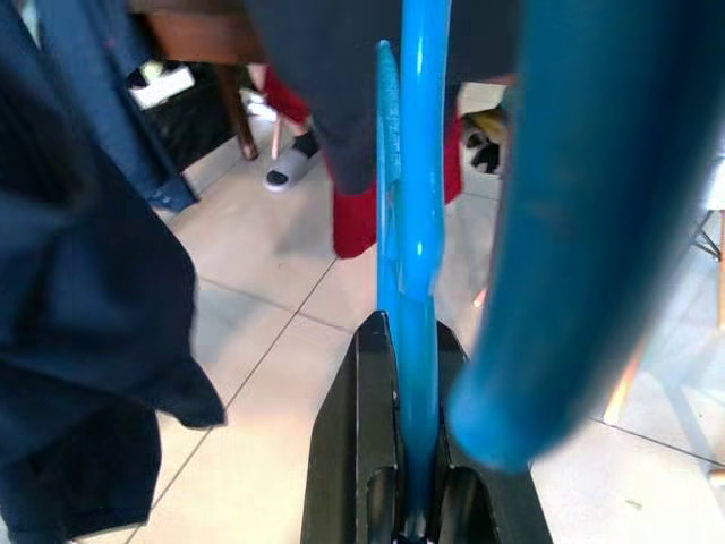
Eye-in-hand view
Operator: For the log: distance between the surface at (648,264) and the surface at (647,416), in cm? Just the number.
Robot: 100.3
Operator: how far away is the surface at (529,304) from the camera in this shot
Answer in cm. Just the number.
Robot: 6.9
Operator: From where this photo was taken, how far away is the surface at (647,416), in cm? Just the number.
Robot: 87.5
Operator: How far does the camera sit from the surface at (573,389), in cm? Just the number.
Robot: 7.1
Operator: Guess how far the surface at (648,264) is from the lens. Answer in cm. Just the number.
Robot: 6.4
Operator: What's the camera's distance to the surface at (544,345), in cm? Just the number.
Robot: 6.9
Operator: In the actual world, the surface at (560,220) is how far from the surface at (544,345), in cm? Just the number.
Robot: 1.9
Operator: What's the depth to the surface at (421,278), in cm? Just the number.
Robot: 7.4
